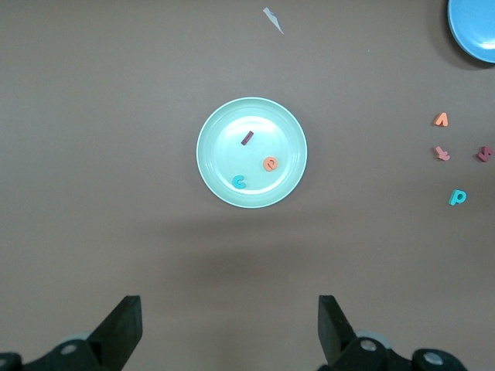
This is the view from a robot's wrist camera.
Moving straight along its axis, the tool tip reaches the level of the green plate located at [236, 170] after 15.6 in.
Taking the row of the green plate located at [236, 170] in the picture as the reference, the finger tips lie below it.
